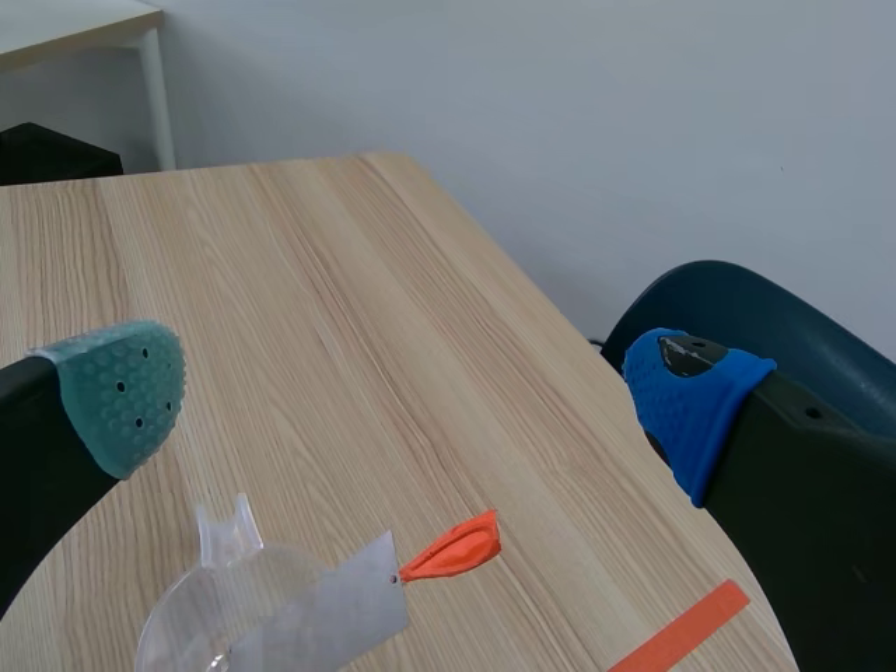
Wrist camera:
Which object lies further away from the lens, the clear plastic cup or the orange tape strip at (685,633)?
the orange tape strip
